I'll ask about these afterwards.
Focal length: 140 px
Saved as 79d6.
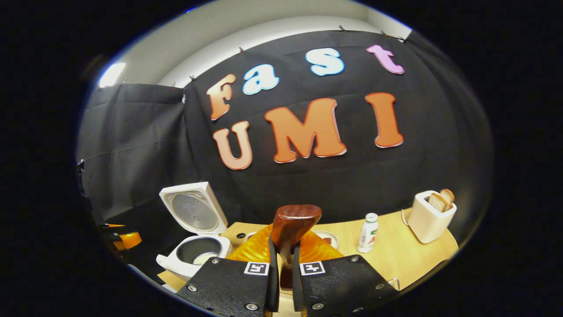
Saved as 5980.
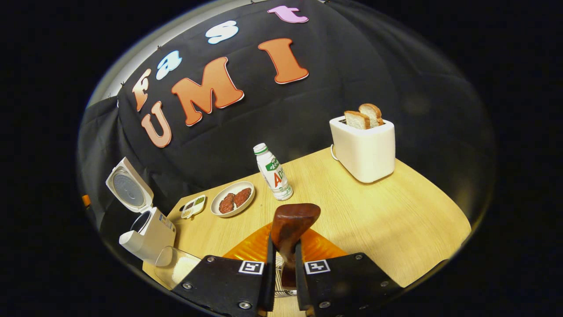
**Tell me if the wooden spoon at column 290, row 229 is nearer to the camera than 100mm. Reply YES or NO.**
YES

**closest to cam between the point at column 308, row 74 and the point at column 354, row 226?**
point at column 354, row 226

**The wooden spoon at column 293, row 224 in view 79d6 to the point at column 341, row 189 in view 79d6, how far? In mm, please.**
644

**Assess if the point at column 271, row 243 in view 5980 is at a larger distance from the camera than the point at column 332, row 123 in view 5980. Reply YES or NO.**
NO

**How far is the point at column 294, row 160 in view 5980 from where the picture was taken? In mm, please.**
627

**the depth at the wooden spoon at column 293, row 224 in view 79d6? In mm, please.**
82

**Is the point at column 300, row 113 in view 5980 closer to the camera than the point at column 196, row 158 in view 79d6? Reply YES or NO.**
YES

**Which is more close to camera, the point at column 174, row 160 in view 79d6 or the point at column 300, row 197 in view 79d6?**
point at column 300, row 197 in view 79d6

